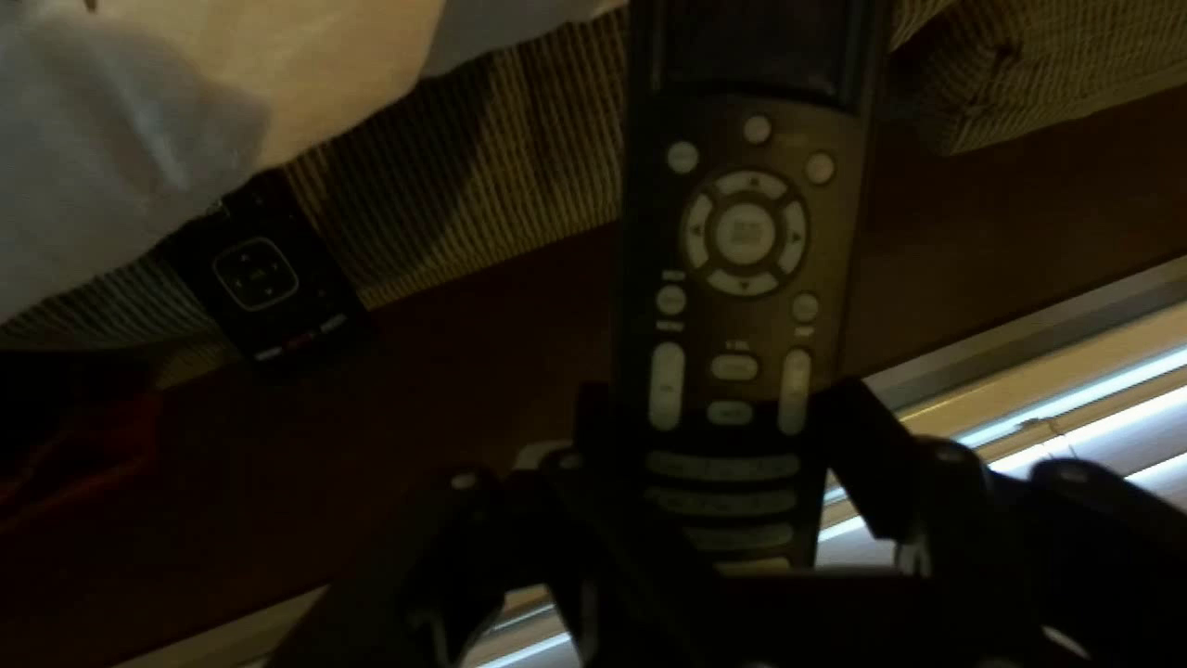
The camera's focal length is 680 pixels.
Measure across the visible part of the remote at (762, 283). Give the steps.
True size ≈ 4.6 cm
Edges: (620, 277), (845, 288)
Apparent size = √((845 − 620)² + (288 − 277)²) = 225 px
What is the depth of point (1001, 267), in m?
0.586
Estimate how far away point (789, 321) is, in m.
0.136
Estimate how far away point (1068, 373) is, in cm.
54.5
